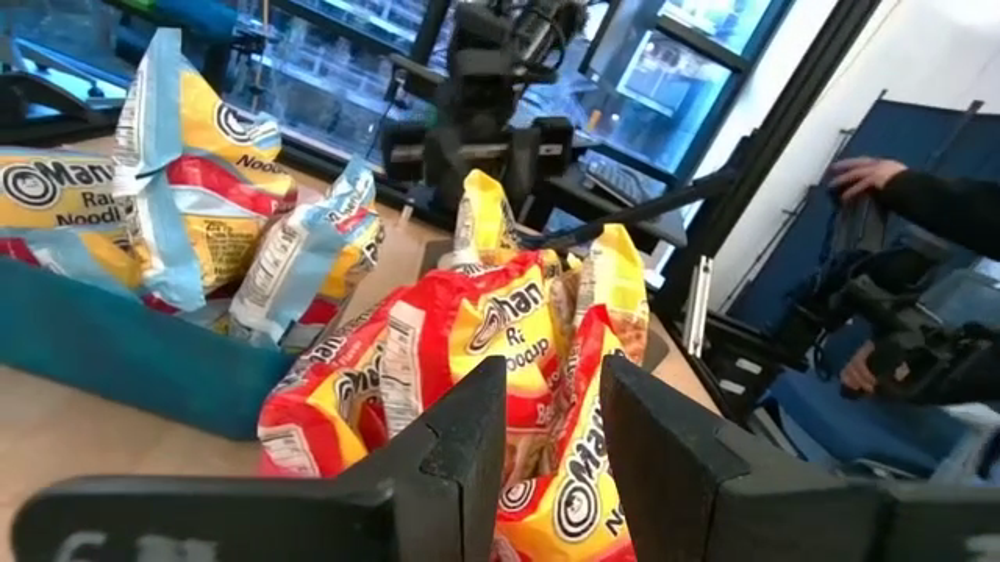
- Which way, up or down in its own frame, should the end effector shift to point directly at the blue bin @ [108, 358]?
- Down.
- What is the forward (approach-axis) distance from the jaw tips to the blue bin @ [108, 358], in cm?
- 11.5cm.
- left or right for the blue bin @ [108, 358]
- Left.
